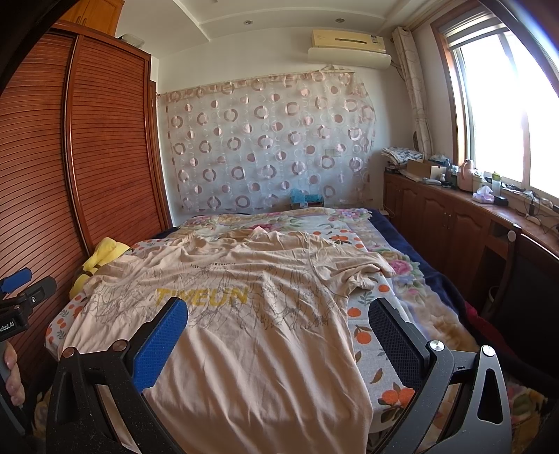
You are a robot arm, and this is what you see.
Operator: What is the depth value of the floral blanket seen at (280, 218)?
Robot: It's about 144.1 centimeters away.
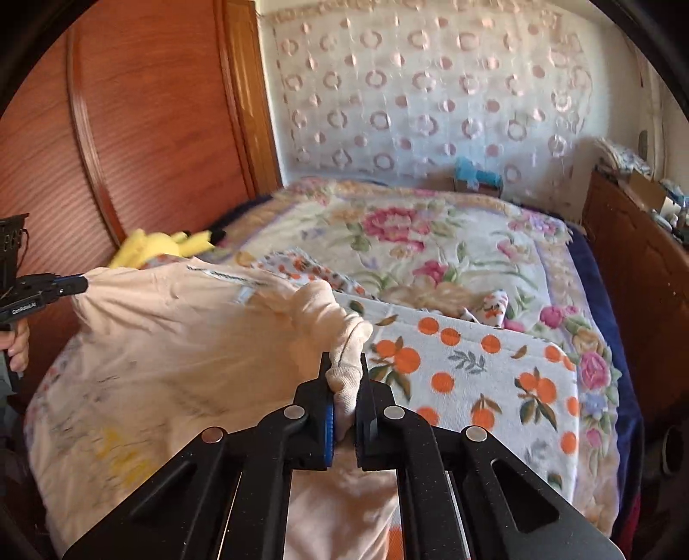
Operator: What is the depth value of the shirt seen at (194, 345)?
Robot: It's about 20.1 centimeters away.
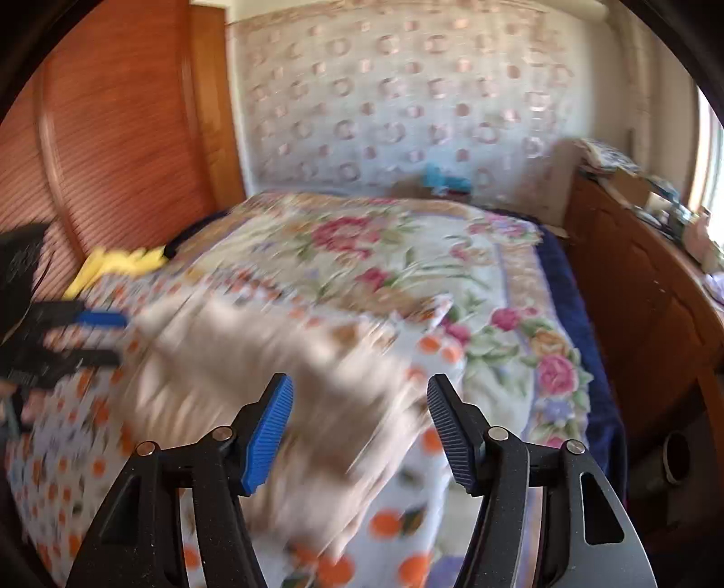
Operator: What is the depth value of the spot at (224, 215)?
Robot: It's about 109.4 centimeters away.
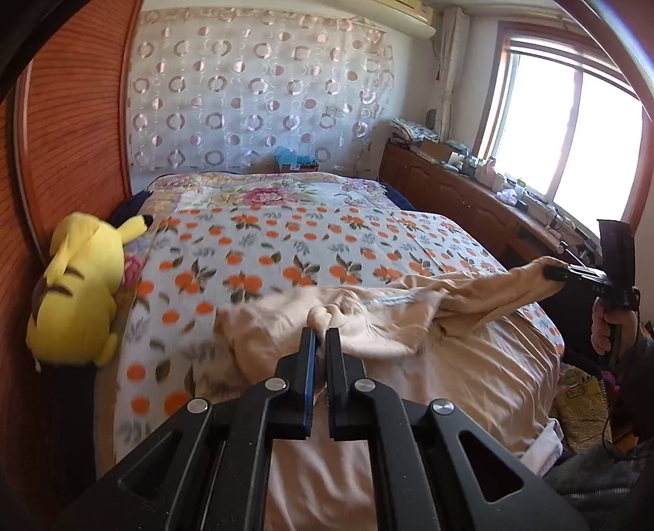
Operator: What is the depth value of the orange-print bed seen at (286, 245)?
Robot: It's about 35.5 centimeters away.
